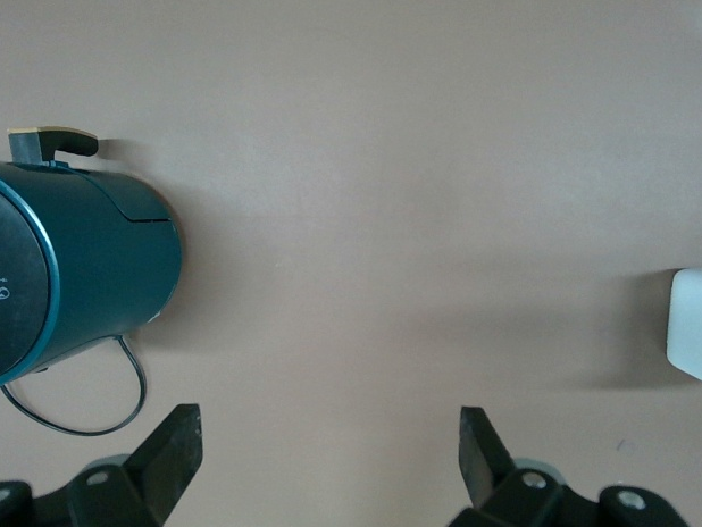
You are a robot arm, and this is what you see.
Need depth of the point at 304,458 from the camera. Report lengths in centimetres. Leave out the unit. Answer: 66.2
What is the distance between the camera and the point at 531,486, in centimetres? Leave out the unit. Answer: 10.1
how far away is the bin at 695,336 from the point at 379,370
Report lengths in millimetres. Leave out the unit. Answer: 416
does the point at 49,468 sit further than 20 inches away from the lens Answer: yes
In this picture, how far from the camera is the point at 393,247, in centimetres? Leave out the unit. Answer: 62.4
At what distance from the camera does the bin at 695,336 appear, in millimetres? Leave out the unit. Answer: 554
